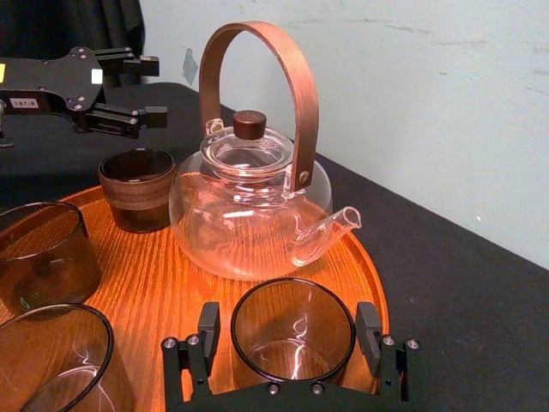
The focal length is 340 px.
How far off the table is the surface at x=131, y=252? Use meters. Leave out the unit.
0.000

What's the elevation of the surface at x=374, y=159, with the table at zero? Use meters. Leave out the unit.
0.025

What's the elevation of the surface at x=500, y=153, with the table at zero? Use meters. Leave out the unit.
0.086

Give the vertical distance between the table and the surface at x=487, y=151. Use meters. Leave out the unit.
0.084

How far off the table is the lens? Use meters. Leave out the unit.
0.212

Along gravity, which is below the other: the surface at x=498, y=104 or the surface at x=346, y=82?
surface at x=346, y=82

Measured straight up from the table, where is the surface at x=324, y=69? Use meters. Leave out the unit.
0.116

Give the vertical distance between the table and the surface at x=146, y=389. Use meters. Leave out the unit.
0.000

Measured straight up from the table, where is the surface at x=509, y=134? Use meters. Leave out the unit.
0.105

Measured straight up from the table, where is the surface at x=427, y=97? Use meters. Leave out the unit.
0.117

